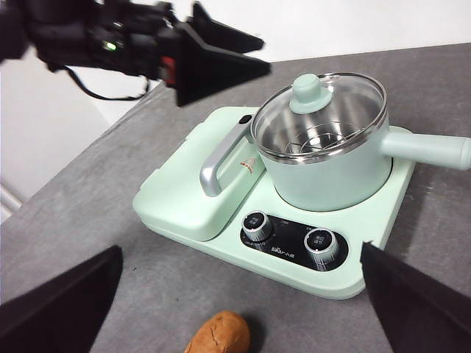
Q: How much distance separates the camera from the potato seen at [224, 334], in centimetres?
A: The potato seen at [224, 334] sits about 34.2 centimetres away.
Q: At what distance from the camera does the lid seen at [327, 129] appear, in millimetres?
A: The camera is 421 millimetres from the lid seen at [327, 129].
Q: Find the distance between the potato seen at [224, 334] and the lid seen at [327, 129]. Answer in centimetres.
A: 26.8 centimetres or so.
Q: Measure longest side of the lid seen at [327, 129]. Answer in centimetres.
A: Looks like 15.7 centimetres.
